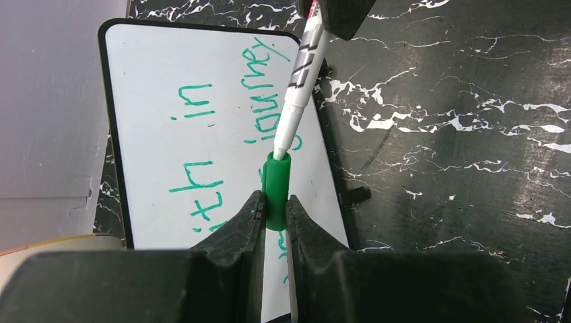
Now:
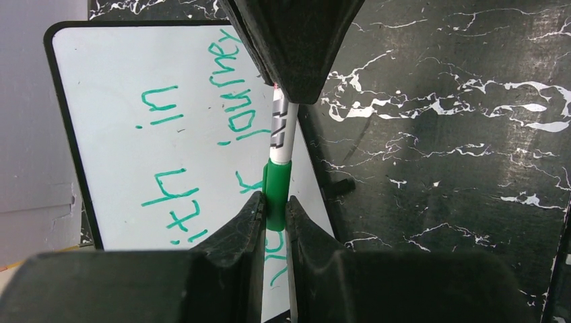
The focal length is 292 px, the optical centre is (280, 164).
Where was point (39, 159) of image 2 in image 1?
[64, 150]
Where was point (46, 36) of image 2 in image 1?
[100, 29]
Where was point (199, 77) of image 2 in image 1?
[232, 78]
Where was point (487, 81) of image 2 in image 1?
[507, 101]
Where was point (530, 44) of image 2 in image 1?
[550, 68]
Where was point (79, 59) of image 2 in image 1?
[127, 52]
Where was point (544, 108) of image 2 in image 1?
[562, 129]
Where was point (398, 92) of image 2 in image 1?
[418, 107]
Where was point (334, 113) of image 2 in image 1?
[355, 123]
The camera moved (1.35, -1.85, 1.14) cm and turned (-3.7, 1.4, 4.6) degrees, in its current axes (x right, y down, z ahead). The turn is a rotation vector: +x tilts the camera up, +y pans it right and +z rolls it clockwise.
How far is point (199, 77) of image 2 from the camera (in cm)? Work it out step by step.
In image 1: (232, 78)
Lens distortion: small
Without the rotation = (232, 78) rotated by (3.7, -1.4, -4.6) degrees = (216, 61)
Disparity in x = 216 − 199 = 17 px
Pixels from centre = 216 − 280 = -64 px
Depth = (focal length × move right − pixels from centre × move ahead) / disparity = (292 × 1.35 − (-64) × 1.14) / 17 = (394.2 − (-72.96)) / 17 = 467.16 / 17 = 27.5 cm
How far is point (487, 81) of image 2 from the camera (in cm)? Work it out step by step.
In image 1: (507, 101)
Lens distortion: small
Without the rotation = (507, 101) rotated by (3.7, -1.4, -4.6) degrees = (493, 64)
Disparity in y = 64 − 81 = -17 px
Pixels from centre = 64 − 164 = -100 px
Depth = (focal length × move down − pixels from centre × move ahead) / disparity = (292 × (-1.85) − (-100) × 1.14) / (-17) = (-540.2 − (-114)) / (-17) = -426.2 / (-17) = 25.1 cm
